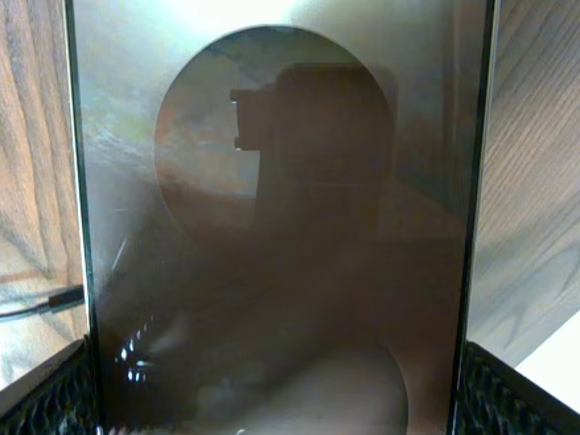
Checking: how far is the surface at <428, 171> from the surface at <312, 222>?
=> 26 millimeters.
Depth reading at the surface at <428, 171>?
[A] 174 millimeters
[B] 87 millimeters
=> [B]
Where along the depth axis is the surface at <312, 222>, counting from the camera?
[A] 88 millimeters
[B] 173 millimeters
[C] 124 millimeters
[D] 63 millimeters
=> [A]
